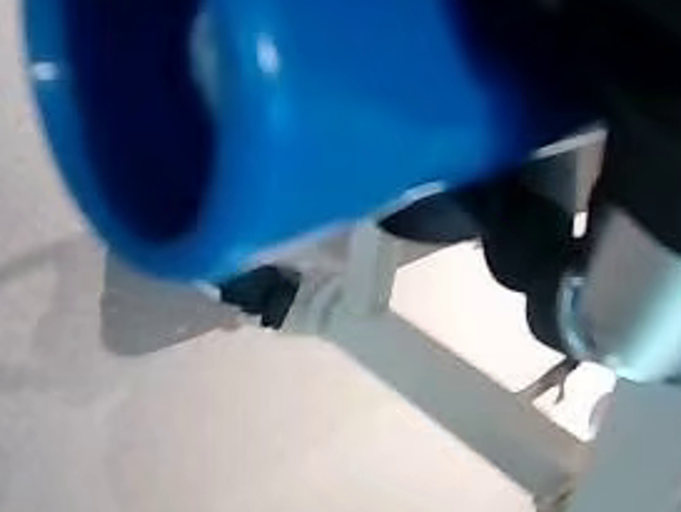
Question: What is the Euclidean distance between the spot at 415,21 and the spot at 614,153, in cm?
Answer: 2.7 centimeters

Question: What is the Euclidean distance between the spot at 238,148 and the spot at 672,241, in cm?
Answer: 4.7 centimeters

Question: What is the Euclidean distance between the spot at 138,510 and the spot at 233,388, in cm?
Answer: 15.3 centimeters

